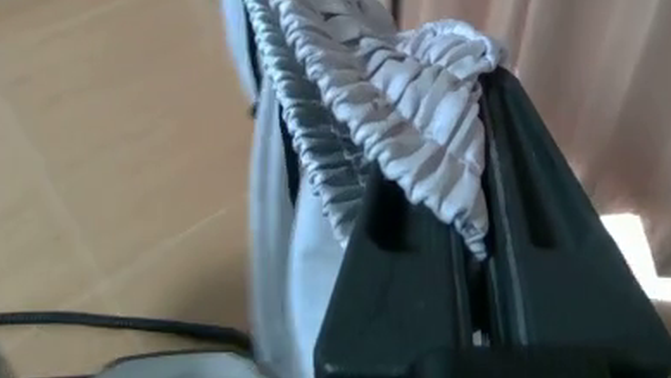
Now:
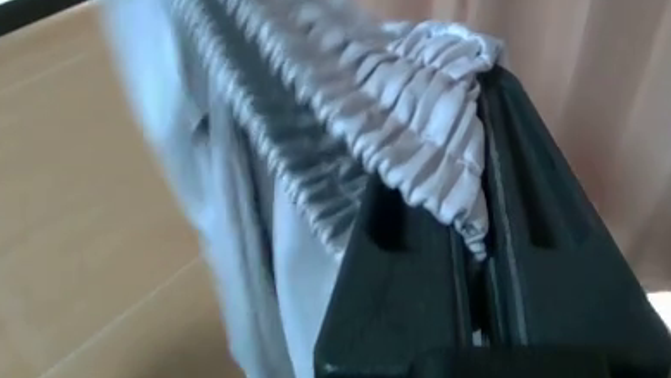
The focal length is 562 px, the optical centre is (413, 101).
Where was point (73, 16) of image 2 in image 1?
out of view
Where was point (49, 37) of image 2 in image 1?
out of view
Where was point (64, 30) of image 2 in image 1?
out of view
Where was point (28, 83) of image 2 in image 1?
[96, 10]
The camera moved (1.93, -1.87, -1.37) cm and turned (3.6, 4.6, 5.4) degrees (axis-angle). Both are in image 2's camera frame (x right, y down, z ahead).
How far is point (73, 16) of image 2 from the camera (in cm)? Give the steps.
Match in image 1: out of view, so can't triangulate
Depth by eye ≈ 168.0 cm
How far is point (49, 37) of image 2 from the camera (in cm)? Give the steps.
Match in image 1: out of view, so can't triangulate
Depth by eye ≈ 161.5 cm
